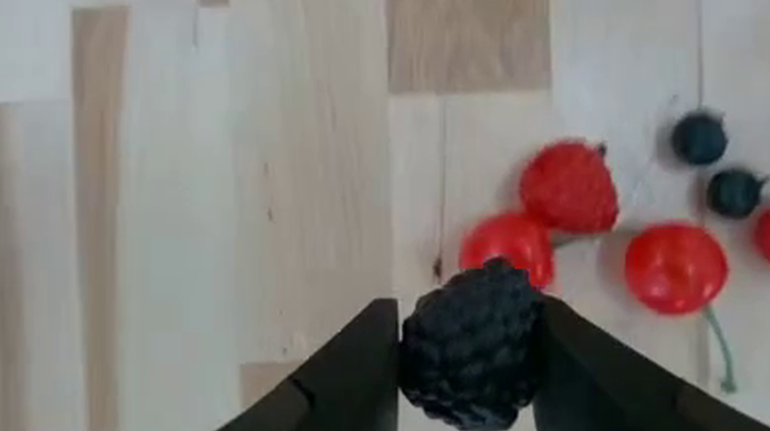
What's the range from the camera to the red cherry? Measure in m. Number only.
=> 0.162
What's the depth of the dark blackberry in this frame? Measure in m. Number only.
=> 0.091
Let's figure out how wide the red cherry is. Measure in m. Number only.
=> 0.025
